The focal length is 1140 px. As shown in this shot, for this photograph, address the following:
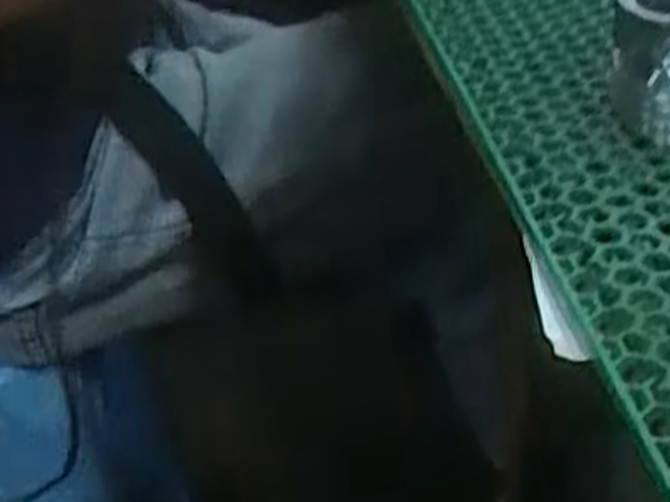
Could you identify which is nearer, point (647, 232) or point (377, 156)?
point (647, 232)

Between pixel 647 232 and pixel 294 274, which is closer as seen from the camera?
pixel 647 232

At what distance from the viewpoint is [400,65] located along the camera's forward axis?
0.659 m

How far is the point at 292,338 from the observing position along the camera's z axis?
87.0 centimetres

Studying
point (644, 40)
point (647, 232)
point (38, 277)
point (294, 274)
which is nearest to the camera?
point (647, 232)

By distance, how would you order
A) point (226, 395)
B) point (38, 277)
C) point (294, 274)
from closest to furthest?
point (38, 277) → point (294, 274) → point (226, 395)

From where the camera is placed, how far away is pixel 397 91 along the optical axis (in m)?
0.661

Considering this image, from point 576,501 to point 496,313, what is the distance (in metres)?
0.231

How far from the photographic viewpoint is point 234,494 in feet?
3.255

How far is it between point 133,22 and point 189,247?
0.661 ft

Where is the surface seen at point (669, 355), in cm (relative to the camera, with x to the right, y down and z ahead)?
(9.0, 2.8, 30.6)

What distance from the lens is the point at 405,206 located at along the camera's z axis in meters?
0.713

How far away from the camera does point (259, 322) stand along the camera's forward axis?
85.0 centimetres

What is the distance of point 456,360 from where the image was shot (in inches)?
35.25

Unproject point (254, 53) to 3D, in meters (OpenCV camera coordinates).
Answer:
(-0.050, -0.123, 0.712)

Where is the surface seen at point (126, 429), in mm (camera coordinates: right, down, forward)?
(-152, 131, 827)

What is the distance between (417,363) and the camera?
35.40 inches

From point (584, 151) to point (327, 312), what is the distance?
46.4 cm

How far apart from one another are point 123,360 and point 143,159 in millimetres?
185

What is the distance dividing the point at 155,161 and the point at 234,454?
391 millimetres

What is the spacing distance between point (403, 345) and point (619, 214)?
1.731 feet

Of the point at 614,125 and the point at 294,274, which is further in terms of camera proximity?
the point at 294,274

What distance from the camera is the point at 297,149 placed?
0.676 meters
